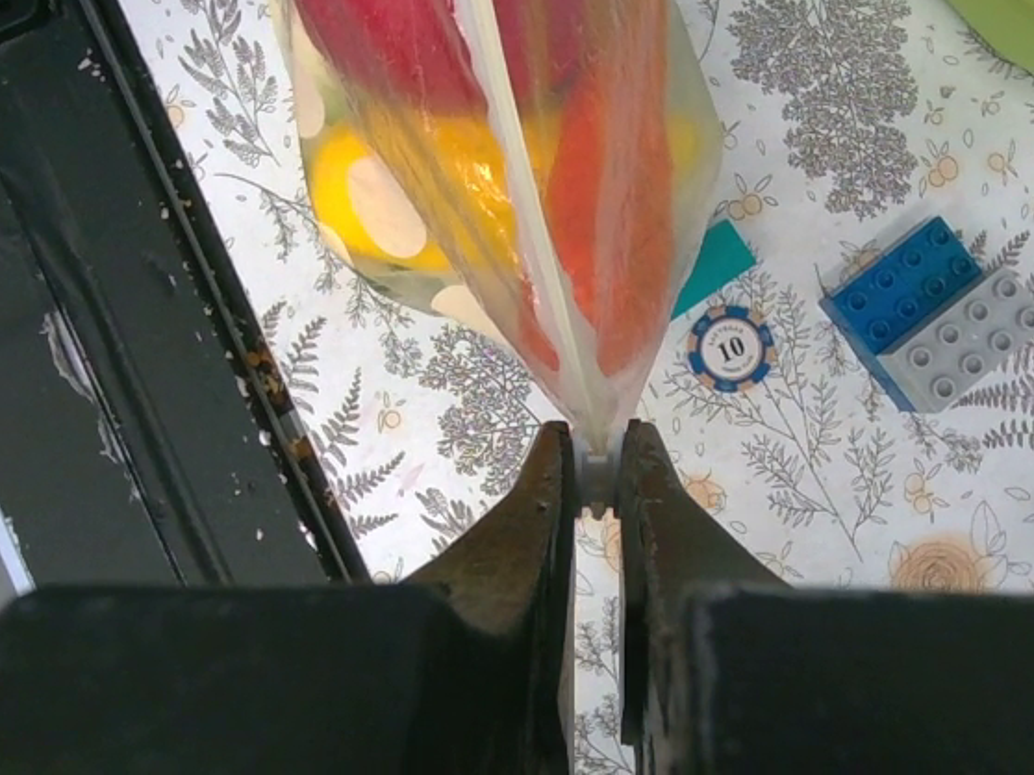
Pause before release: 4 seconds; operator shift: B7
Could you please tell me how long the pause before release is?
4 seconds
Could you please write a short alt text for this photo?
A gripper holds a clear bag with colourful contents above a floral-patterned surface with a few small items on it.
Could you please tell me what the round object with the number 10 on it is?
It is a blue and white poker chip.
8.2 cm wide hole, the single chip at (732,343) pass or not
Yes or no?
yes
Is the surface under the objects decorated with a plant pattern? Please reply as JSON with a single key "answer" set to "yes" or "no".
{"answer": "yes"}
